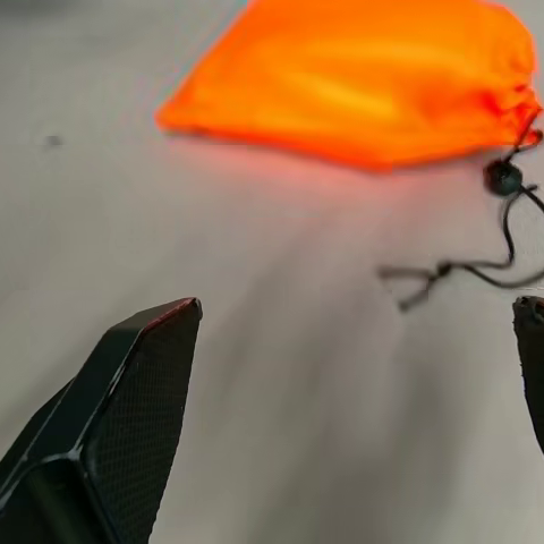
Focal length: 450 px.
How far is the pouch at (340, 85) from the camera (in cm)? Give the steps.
True span: about 17.8 cm
Opposite edges: (179, 85), (532, 85)
Span in pixels = 532 - 179 = 353 px
Distance from the camera = focal length * true span / span in pixels = 450 * 17.8 / 353 = 22.7 cm
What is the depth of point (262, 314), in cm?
18.2
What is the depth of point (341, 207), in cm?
22.1
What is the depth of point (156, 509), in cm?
7.3
